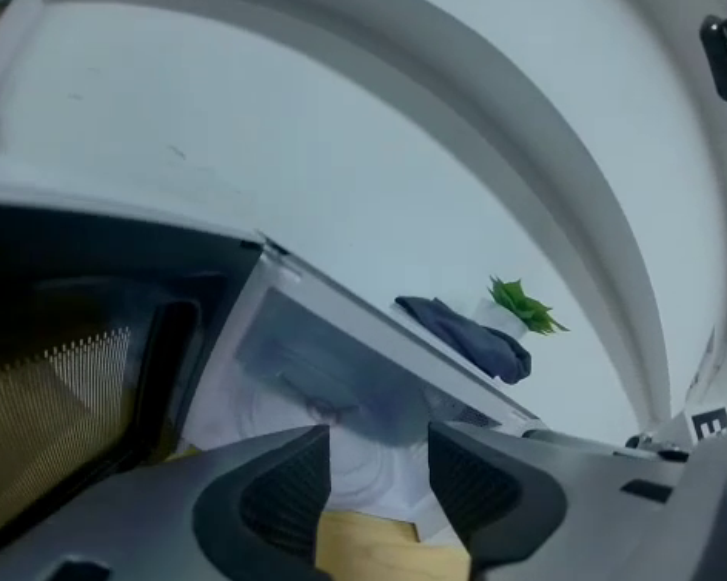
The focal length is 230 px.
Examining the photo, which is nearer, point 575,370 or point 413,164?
point 413,164

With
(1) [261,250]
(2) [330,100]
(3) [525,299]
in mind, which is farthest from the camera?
(2) [330,100]

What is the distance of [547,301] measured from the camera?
1.704ft

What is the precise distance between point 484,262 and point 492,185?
0.18 meters

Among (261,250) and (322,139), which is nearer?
(261,250)

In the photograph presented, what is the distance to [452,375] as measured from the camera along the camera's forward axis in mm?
194

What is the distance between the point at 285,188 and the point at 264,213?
66 millimetres

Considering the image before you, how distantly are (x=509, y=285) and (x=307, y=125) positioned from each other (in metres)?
0.50

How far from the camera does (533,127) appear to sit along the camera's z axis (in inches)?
14.54

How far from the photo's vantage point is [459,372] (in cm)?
19.3

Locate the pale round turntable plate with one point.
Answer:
(356,461)

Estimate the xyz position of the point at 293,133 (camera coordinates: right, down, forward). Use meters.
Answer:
(-0.146, -0.325, 0.433)

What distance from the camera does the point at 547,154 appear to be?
0.40m

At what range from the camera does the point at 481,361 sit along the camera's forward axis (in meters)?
0.23

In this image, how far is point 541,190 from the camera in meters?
0.47

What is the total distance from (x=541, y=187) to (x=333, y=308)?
614 millimetres

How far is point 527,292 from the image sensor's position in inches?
20.12

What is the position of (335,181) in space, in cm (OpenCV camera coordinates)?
(-5.9, -22.1, 45.3)
